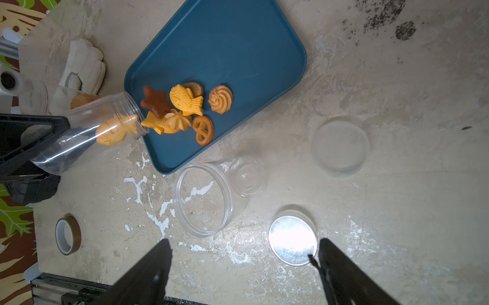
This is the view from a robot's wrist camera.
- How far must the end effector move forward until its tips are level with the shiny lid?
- approximately 10 cm
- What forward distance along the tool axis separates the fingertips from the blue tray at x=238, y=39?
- approximately 25 cm
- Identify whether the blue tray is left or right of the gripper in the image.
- left
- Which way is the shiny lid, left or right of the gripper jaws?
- right
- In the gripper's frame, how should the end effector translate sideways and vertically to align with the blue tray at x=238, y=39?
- 1 cm to the left / 12 cm up
